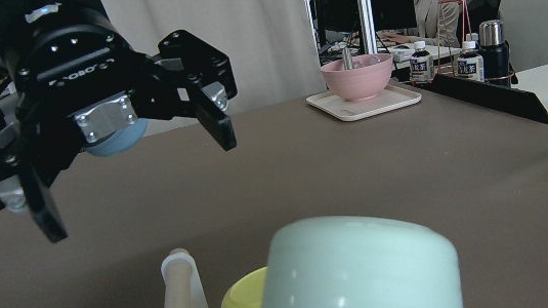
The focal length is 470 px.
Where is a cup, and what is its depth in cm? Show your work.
Position in the image: (364, 302)
Opposite edges: (263, 300), (461, 300)
Span in the image = 461 - 263 = 198 px
Actual span ≈ 5.1 cm
Distance from the camera = focal length · actual span / span in the image = 470 · 5.1 / 198 = 12.1 cm
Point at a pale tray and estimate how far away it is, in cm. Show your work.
Position in the image: (393, 98)
Opposite edges: (318, 108), (420, 98)
Span in the image = √((420 - 318)² + (108 - 98)²) = 102 px
Actual span ≈ 25.6 cm
Distance from the camera = focal length · actual span / span in the image = 470 · 25.6 / 102 = 118.0 cm
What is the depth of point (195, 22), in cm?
186.8
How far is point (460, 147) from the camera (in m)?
0.834
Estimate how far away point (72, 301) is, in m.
0.593
